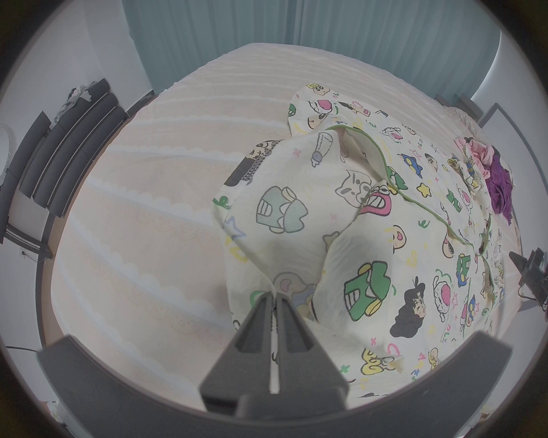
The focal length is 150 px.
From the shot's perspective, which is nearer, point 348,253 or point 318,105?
point 348,253

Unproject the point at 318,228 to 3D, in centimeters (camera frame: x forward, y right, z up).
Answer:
(12.9, 4.1, -0.9)

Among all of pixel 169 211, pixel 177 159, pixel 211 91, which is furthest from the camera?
pixel 211 91

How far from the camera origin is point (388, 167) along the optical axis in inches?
6.25

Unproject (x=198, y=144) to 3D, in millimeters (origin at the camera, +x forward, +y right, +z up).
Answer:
(171, -99, 99)

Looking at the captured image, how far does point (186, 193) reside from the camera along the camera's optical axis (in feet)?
0.47

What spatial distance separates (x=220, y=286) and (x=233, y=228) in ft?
0.16

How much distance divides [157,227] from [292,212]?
0.451ft

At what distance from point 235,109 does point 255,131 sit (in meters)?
0.08

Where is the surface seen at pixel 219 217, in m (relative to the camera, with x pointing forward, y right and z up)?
(0.123, -0.045, 0.001)

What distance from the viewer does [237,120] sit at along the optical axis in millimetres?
190

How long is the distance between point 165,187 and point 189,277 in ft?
0.35

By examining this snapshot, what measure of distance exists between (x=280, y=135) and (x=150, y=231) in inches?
7.48

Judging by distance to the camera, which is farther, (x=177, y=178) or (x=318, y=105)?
(x=318, y=105)

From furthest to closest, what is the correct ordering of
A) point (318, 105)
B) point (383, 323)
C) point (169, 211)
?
point (318, 105) → point (169, 211) → point (383, 323)

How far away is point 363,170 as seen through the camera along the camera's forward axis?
0.15 m

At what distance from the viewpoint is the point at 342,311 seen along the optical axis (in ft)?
0.30

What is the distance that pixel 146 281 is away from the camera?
0.11 metres

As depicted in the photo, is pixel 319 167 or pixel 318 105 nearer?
pixel 319 167

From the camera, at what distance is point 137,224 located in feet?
0.42

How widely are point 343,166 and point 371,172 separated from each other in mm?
37

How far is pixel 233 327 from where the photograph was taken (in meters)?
0.10

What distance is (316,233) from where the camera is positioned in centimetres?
12.7
